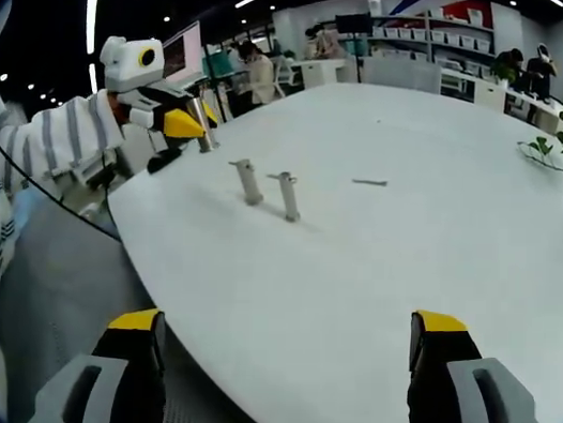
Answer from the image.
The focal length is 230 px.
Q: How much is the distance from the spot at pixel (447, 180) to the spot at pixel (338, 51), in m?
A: 4.492 m.
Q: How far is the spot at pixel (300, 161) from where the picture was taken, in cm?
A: 39.7 cm.
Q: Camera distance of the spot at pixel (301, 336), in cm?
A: 16.7 cm.
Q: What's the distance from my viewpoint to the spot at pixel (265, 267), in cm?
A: 23.2 cm.
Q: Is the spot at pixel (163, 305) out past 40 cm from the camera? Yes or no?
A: No.
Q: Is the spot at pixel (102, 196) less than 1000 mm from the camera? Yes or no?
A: No.
